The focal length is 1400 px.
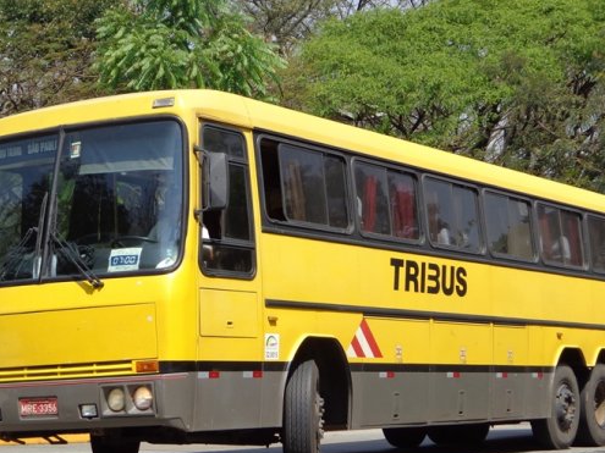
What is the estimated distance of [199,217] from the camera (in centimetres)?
1130

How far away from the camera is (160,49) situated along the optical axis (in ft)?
68.6

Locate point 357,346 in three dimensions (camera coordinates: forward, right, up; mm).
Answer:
(13351, 525, -1144)

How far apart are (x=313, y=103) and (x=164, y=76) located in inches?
654

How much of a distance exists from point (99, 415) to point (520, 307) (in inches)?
281

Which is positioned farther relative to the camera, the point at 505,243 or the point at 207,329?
the point at 505,243

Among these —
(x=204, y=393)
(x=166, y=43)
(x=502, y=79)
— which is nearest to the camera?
(x=204, y=393)

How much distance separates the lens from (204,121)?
38.4 ft

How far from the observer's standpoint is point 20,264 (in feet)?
38.5

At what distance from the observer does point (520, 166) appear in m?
37.6

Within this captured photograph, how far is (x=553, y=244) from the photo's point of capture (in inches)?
705

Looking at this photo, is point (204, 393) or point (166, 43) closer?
point (204, 393)

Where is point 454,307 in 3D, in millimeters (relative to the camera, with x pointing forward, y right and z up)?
(15251, 1654, -880)

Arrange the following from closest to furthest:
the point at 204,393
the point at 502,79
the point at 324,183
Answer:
the point at 204,393 → the point at 324,183 → the point at 502,79

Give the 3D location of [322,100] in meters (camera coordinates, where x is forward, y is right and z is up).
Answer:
(37.64, 0.53, 3.39)

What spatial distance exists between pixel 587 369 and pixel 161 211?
29.0ft

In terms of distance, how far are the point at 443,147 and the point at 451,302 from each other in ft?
73.5

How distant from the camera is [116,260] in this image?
1131cm

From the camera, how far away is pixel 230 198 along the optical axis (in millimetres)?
11865

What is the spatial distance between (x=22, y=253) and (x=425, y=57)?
27677 mm

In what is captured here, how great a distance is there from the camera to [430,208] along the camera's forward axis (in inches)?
595

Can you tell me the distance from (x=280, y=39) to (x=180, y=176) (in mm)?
32398

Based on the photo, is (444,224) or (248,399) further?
(444,224)
